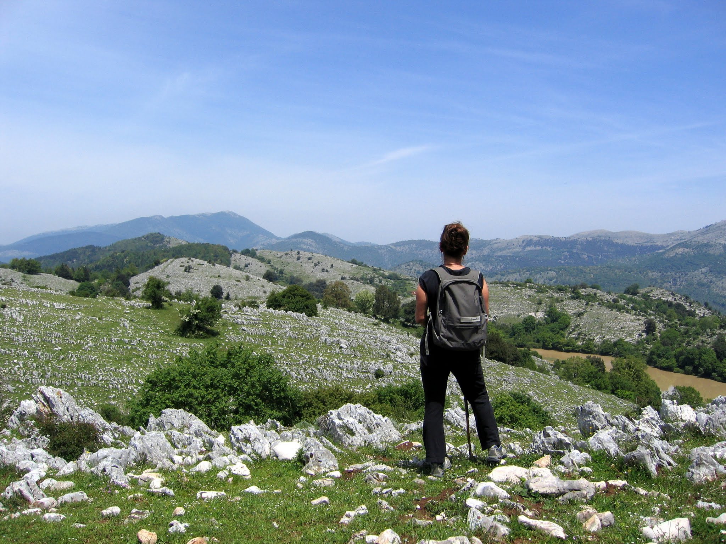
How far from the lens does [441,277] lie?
6.16 meters

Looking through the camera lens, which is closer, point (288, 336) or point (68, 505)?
point (68, 505)

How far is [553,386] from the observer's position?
171 feet

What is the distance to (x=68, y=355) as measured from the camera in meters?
35.3

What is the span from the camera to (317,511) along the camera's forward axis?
19.5 feet

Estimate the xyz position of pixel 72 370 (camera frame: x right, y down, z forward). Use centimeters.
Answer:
(-2281, 774, 3306)

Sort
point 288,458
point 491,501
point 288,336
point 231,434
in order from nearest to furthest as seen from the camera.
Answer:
point 491,501 < point 288,458 < point 231,434 < point 288,336

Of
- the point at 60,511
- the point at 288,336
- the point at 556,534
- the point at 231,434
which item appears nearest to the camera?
the point at 556,534

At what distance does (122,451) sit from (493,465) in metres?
7.82

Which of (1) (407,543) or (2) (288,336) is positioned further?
(2) (288,336)

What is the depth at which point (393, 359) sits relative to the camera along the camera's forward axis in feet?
159

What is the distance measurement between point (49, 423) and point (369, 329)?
52993 mm

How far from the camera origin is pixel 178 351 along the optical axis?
133 feet

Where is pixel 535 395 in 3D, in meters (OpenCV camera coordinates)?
(18.12, 12.97, 44.41)

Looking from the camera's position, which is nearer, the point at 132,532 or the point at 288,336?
the point at 132,532

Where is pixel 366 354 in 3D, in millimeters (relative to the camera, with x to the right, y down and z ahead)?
(388, 9486, 48531)

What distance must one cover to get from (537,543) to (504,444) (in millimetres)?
5949

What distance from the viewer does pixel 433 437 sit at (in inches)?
262

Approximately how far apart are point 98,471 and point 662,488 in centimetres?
965

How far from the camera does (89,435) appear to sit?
36.6 feet

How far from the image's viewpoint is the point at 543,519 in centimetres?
491

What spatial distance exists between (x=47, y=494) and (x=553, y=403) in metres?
45.0

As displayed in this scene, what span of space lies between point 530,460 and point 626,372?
3372 inches
